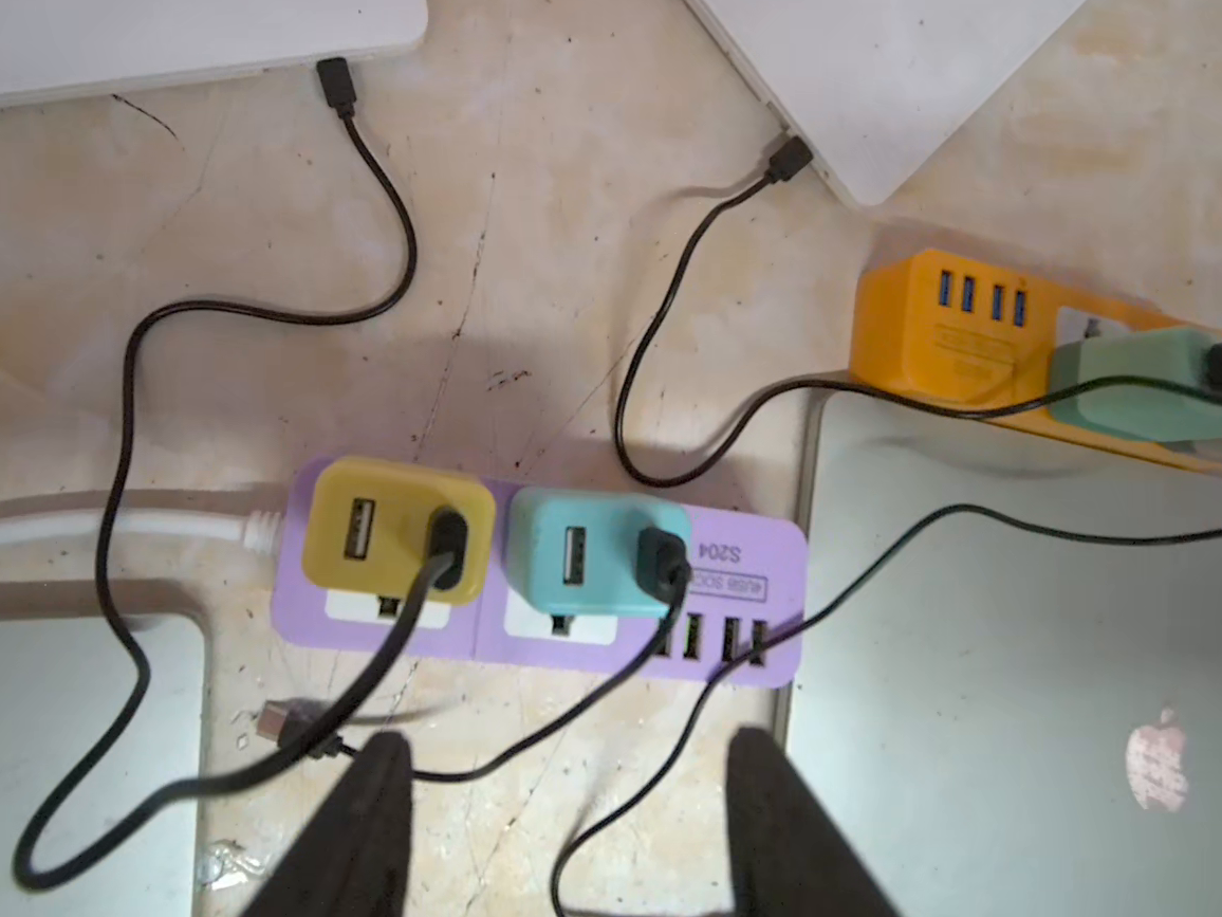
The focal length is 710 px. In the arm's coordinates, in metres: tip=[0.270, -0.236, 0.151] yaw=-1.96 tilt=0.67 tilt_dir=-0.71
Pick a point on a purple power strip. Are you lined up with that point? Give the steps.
Purple power strip: at (752, 557)
Spot straight below the gripper: (466, 622)
Error right in the image ≈ 0.089 m
Error up in the image ≈ 0.015 m
Image right, in the arm's axes = (cos(yaw), sin(yaw)) = (cos(-1.96), sin(-1.96)) = (-0.379, -0.925)
Image up, in the arm's axes = (-sin(yaw), cos(yaw)) = (0.925, -0.379)
Move = error right × image right + error up × image up = 0.089 × (-0.379, -0.925) + 0.015 × (0.925, -0.379) = (-0.020, -0.088) m
New position = tip + move = (0.270, -0.236) + (-0.020, -0.088) = (0.250, -0.324) m
Length of the move = √((-0.020)² + (-0.088)²) = 0.090 m
Lined up (within 0.02 m)? 0.090 ≥ 0.02, so no
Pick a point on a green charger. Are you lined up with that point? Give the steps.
Green charger: at (1142, 358)
Spot straight below the gripper: (466, 622)
Error right in the image ≈ 0.205 m
Error up in the image ≈ 0.071 m
Image right, in the arm's axes = (cos(yaw), sin(yaw)) = (cos(-1.96), sin(-1.96)) = (-0.379, -0.925)
Image up, in the arm's axes = (-sin(yaw), cos(yaw)) = (0.925, -0.379)
Move = error right × image right + error up × image up = 0.205 × (-0.379, -0.925) + 0.071 × (0.925, -0.379) = (-0.012, -0.217) m
New position = tip + move = (0.270, -0.236) + (-0.012, -0.217) = (0.258, -0.453) m
Length of the move = √((-0.012)² + (-0.217)²) = 0.217 m
Lined up (within 0.02 m)? 0.217 ≥ 0.02, so no
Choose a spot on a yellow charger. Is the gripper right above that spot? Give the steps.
Yellow charger: at (389, 526)
Spot straight below the gripper: (466, 622)
Error right in the image ≈ -0.022 m
Error up in the image ≈ 0.028 m
Image right, in the arm's axes = (cos(yaw), sin(yaw)) = (cos(-1.96), sin(-1.96)) = (-0.379, -0.925)
Image up, in the arm's axes = (-sin(yaw), cos(yaw)) = (0.925, -0.379)
Move = error right × image right + error up × image up = -0.022 × (-0.379, -0.925) + 0.028 × (0.925, -0.379) = (0.034, 0.010) m
New position = tip + move = (0.270, -0.236) + (0.034, 0.010) = (0.304, -0.226) m
Length of the move = √(0.034² + 0.010²) = 0.035 m
Lined up (within 0.02 m)? 0.035 ≥ 0.02, so no
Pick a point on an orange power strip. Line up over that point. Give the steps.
Orange power strip: at (922, 334)
Spot straight below the gripper: (466, 622)
Error right in the image ≈ 0.156 m
Error up in the image ≈ 0.083 m
Image right, in the arm's axes = (cos(yaw), sin(yaw)) = (cos(-1.96), sin(-1.96)) = (-0.379, -0.925)
Image up, in the arm's axes = (-sin(yaw), cos(yaw)) = (0.925, -0.379)
Move = error right × image right + error up × image up = 0.156 × (-0.379, -0.925) + 0.083 × (0.925, -0.379) = (0.018, -0.176) m
New position = tip + move = (0.270, -0.236) + (0.018, -0.176) = (0.288, -0.412) m
Length of the move = √(0.018² + (-0.176)²) = 0.177 m
Already lined up (within 0.02 m)? 0.177 ≥ 0.02, so no
